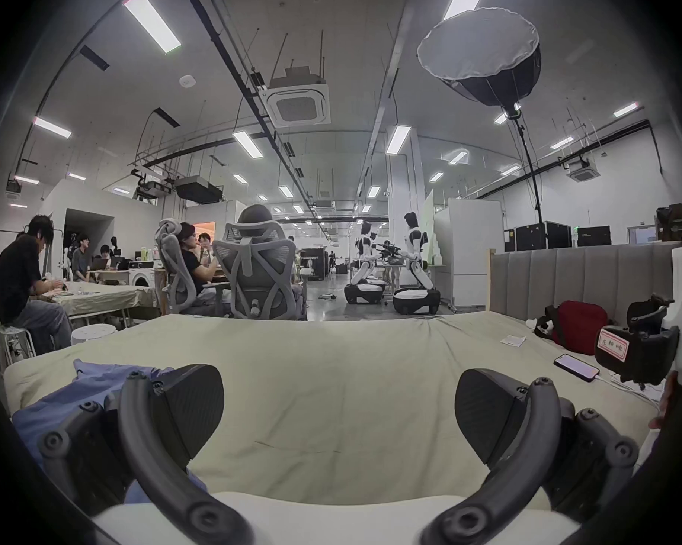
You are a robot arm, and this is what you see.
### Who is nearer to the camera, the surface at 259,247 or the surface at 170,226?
surface at 259,247

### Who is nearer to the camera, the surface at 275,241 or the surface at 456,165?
surface at 275,241

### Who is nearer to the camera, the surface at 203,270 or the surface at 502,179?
surface at 203,270

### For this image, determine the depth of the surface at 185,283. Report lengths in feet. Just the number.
4.3

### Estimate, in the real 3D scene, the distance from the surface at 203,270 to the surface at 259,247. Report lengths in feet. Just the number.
2.3

